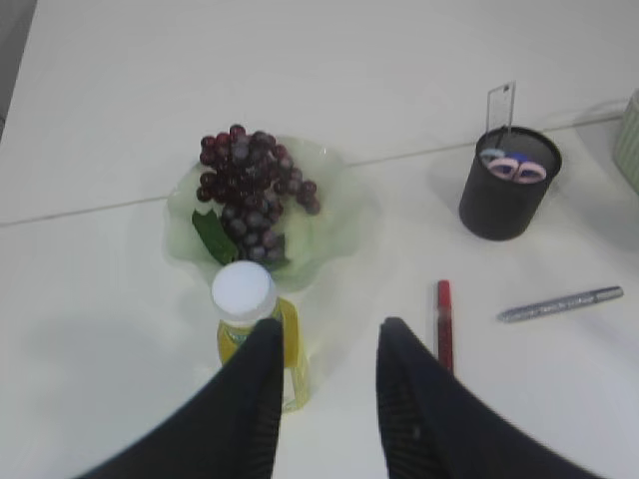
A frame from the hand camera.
Can you tell how far the bottle at x=246, y=295 is from the camera? Give it in m.
Answer: 0.304
I'm trying to figure out if point x=54, y=178 or point x=343, y=412 is closer to the camera. Which?
Answer: point x=343, y=412
Say the depth of point x=149, y=161. Give it in m.
Answer: 0.655
Which is nearer to us in this shot, point x=434, y=97 or point x=220, y=206?
Answer: point x=220, y=206
Compute the depth of point x=310, y=212 in camera coordinates. Give it in m.
Answer: 0.583
How far back from the lens is point x=616, y=347? Give it in m.
Answer: 0.479
